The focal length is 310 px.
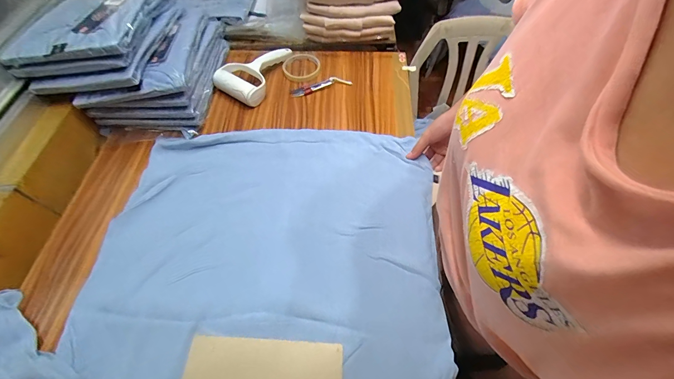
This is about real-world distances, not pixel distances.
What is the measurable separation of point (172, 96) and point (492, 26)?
1.001 meters

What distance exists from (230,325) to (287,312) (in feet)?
0.260

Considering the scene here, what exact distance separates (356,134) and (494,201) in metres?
0.406

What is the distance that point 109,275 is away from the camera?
46.2cm

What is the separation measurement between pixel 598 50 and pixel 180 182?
22.74 inches

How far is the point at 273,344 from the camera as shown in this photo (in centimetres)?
41.0

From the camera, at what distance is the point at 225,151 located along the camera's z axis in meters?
0.599

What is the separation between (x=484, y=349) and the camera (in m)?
0.415

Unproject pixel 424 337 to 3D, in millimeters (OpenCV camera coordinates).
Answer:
(118, 198, 418)

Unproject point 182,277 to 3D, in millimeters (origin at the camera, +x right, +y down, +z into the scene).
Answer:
(-230, 131, 464)

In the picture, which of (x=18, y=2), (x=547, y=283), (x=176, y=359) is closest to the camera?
(x=547, y=283)

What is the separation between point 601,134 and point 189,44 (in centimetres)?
64.3

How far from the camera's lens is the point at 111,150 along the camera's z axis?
0.588 metres

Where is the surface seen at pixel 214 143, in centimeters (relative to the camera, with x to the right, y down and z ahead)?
(-23.6, -8.9, 60.0)

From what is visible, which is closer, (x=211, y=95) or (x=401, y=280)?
(x=401, y=280)

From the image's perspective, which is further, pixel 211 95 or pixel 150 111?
pixel 211 95

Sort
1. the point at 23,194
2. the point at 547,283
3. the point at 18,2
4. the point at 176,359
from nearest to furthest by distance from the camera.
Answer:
the point at 547,283, the point at 176,359, the point at 23,194, the point at 18,2

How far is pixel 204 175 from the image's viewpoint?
0.572 meters

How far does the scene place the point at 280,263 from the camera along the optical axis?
0.474 metres

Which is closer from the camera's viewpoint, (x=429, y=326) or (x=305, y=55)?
(x=429, y=326)

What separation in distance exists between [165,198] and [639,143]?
586mm

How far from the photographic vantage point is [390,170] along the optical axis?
55.9 centimetres

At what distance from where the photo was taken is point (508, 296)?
20.9 centimetres
